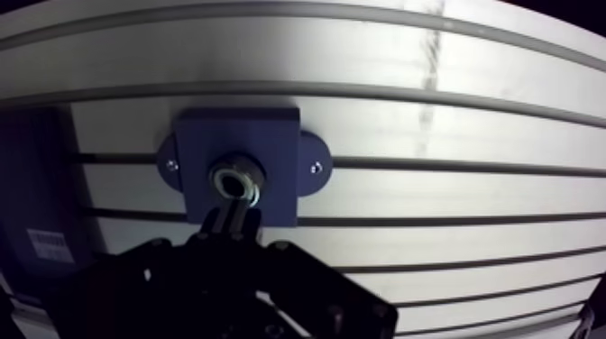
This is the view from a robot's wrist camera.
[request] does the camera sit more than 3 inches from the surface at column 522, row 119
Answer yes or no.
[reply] Yes.
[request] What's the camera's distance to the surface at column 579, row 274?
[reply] 12.2 inches.
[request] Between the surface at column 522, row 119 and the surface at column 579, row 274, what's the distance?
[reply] 10.1 inches.
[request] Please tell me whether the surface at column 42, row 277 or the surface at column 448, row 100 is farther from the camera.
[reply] The surface at column 42, row 277.
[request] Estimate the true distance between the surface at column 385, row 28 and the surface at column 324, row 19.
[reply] 1.5 inches.
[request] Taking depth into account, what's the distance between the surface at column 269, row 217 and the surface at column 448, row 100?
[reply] 5.7 inches.
